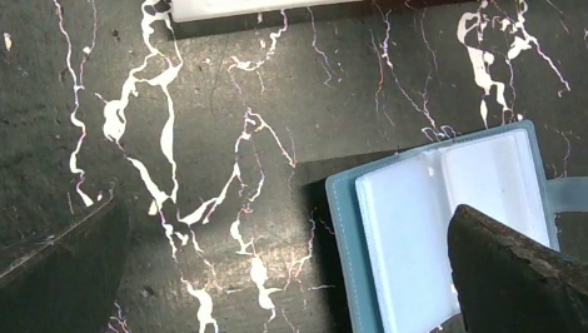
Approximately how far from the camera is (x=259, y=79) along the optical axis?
297 millimetres

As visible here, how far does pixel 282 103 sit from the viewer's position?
0.301 m

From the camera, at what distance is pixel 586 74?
357mm

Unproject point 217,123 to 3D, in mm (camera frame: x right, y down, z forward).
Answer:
(-41, -23, 291)

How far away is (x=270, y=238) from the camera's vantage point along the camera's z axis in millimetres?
300

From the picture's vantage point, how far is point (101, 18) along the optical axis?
0.898ft

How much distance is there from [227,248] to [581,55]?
263 millimetres

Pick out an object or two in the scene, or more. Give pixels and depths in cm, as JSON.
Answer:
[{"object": "card holder", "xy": [408, 249], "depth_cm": 29.4}]

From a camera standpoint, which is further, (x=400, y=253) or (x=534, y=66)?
(x=534, y=66)

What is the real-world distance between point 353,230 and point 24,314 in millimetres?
202

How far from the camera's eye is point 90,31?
27.3 cm

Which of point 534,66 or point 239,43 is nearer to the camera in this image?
point 239,43

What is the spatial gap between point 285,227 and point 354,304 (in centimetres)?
5.6

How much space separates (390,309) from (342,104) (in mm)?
115

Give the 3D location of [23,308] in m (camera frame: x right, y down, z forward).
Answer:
(-0.047, 0.024, 0.093)

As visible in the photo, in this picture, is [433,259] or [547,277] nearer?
[547,277]

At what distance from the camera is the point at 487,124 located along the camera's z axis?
1.105 feet

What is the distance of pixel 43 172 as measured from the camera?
268 mm
